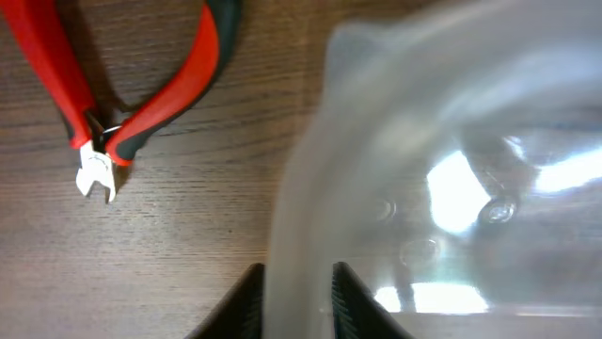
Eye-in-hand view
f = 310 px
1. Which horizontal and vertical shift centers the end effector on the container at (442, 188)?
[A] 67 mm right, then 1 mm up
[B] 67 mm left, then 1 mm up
A
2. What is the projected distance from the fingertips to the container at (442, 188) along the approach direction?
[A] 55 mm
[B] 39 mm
A
